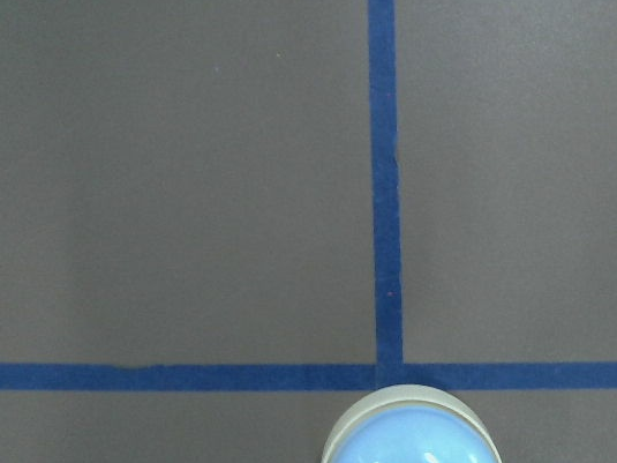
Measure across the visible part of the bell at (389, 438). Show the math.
Physical span ~ 5.5 cm
Endpoints: (328, 438), (490, 438)
Span in the image = 490 - 328 = 162 px
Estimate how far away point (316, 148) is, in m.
0.197
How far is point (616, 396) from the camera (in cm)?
19.4
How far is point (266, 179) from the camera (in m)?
0.197
